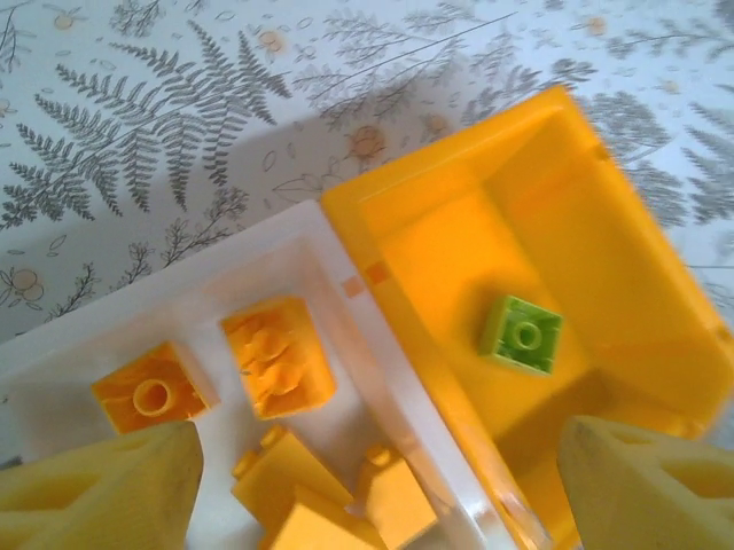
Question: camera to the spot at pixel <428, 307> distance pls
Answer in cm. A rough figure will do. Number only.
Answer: 23

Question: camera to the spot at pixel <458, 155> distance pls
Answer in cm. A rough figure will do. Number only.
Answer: 17

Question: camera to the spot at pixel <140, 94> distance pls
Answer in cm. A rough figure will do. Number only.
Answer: 23

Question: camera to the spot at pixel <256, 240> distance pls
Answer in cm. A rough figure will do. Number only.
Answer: 15

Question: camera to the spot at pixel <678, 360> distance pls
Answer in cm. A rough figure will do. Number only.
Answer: 19

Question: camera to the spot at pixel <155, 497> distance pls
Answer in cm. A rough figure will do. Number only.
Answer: 8

